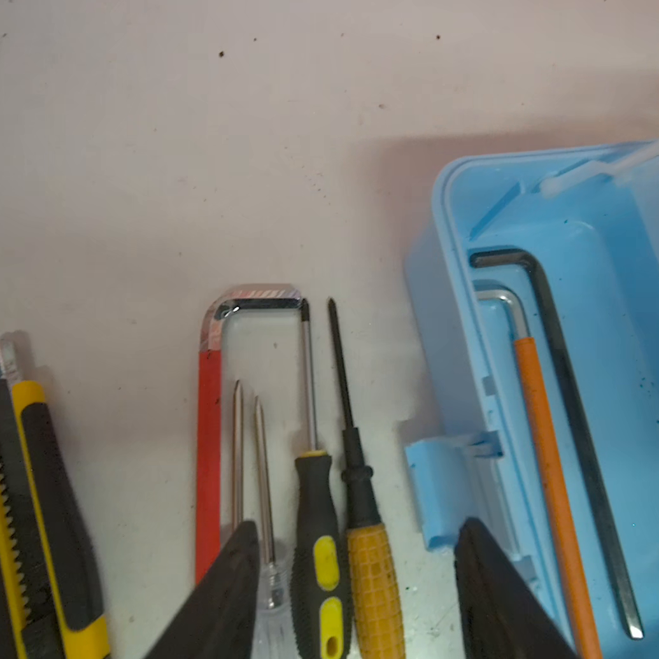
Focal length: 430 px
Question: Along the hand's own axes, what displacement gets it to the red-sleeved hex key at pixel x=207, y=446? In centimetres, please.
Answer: Left: 6.8 centimetres, down: 5.7 centimetres and forward: 9.2 centimetres

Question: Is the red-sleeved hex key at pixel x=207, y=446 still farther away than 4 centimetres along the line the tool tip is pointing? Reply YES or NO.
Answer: YES

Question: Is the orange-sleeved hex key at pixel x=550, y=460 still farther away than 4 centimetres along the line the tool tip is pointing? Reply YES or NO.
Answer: YES

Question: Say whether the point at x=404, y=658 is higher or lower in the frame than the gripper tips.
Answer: Lower

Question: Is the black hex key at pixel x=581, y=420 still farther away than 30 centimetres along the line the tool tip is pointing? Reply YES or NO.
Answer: NO

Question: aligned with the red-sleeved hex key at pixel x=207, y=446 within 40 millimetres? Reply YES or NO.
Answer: NO

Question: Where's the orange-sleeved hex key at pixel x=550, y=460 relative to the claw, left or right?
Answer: Right

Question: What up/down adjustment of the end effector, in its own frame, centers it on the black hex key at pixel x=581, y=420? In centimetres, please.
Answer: Down: 7.3 centimetres

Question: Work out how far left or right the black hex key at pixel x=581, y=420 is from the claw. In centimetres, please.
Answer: Right: 13.0 centimetres

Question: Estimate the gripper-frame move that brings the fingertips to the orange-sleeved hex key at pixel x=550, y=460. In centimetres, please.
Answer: Right: 10.7 centimetres, down: 8.3 centimetres and forward: 10.8 centimetres

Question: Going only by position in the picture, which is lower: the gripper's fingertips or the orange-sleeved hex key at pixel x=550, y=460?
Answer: The gripper's fingertips

